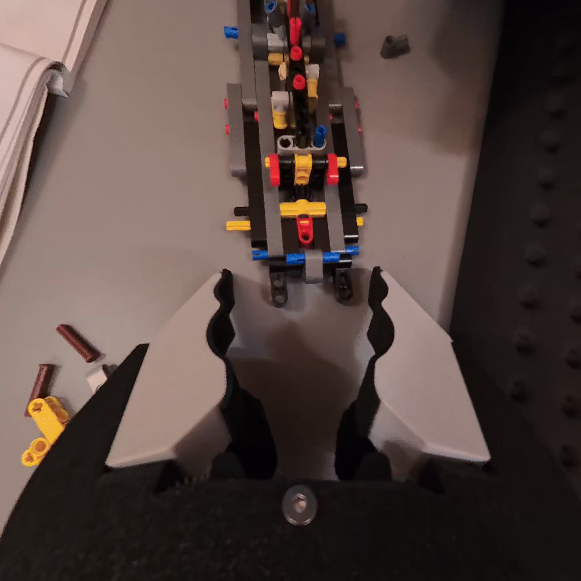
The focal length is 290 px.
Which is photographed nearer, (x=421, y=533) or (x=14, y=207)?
(x=421, y=533)

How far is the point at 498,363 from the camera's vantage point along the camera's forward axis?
0.124 meters

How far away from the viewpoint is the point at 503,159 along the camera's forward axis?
0.153 metres

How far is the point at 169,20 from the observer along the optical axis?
190 mm

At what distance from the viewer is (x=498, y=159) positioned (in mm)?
155

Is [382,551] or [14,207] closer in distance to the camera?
[382,551]

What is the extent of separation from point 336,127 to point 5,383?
0.213m

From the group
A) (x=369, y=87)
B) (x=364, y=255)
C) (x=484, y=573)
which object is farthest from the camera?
(x=369, y=87)

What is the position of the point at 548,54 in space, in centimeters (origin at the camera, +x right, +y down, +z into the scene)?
(14.6, -13.2, 16.1)

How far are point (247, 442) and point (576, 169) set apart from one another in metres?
0.217

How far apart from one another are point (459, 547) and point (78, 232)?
0.194 meters

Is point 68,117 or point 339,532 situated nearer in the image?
point 339,532

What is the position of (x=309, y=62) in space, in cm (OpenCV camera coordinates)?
(1.2, -12.9, 17.1)

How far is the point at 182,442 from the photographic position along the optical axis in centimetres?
6.2

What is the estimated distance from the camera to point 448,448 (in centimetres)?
5.9

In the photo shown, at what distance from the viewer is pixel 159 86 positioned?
179 millimetres

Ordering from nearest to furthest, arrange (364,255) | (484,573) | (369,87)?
(484,573), (364,255), (369,87)

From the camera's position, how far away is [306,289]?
0.501 ft

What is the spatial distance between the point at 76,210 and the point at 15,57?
0.274ft

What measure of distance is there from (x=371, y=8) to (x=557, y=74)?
0.391ft

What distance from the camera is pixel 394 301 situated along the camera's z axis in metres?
0.107

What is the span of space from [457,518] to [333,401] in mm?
97

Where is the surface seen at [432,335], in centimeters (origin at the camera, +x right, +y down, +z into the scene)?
(4.7, 1.5, 9.1)
